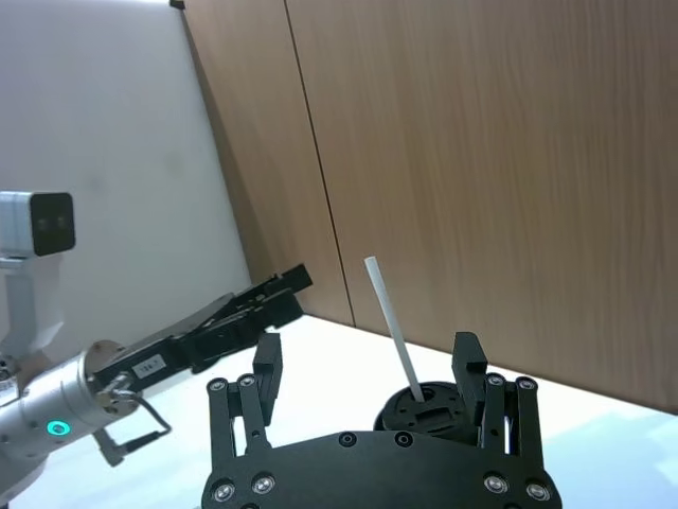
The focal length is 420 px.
Q: Hey, which is nearer the camera, pixel (117, 102) or pixel (609, 42)?
A: pixel (609, 42)
Q: camera to pixel (25, 344) distance pls
(in cm)
A: 27.7
Q: Camera-to-pixel (470, 28) range? (in cm)
A: 42.0
Q: Distance of pixel (282, 225) from the lens? (in cm)
A: 81.9
Q: Pixel (660, 262) — depth? (in cm)
A: 36.0
